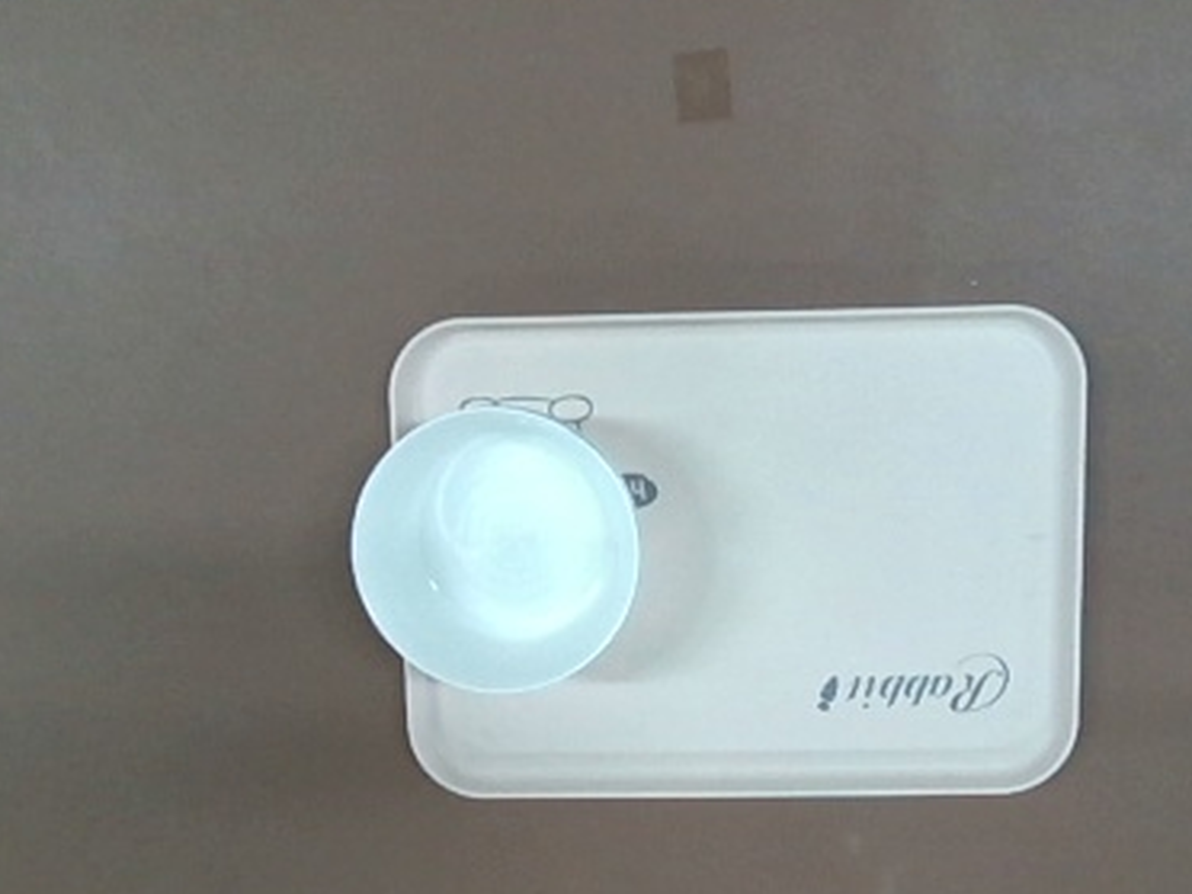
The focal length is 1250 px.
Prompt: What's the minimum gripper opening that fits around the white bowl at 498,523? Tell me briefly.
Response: Around 11.7 centimetres across.

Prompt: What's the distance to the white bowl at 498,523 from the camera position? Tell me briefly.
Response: Depth: 54.8 centimetres.

